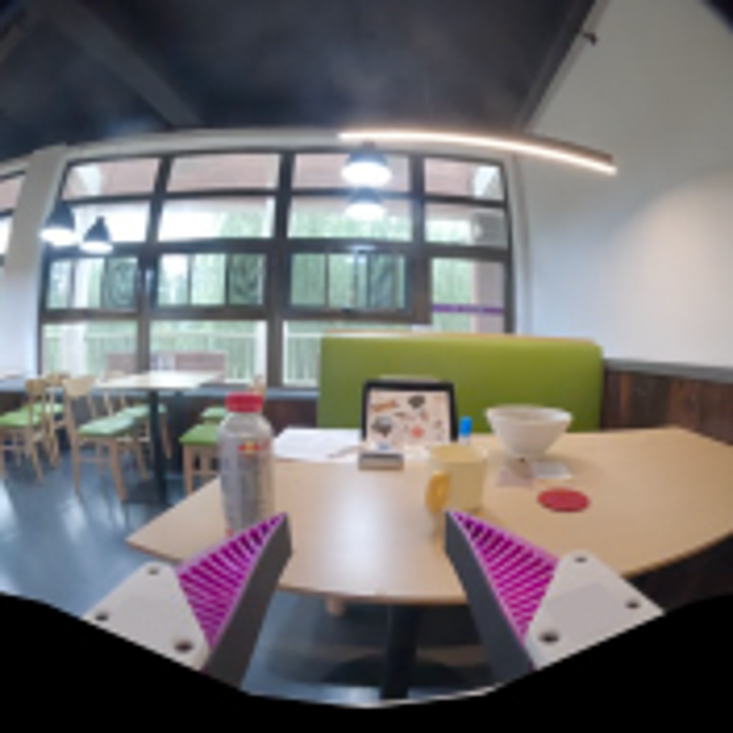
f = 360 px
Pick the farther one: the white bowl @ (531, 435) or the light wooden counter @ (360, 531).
the white bowl
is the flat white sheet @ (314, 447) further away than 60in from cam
No.
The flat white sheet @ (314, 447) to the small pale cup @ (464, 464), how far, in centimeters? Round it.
Roughly 47cm in a straight line.
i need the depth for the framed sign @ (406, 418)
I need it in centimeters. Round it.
The depth is 97cm.
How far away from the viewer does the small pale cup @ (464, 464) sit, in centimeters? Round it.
The camera is 47cm from the small pale cup @ (464, 464).
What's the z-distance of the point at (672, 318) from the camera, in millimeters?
1239mm.
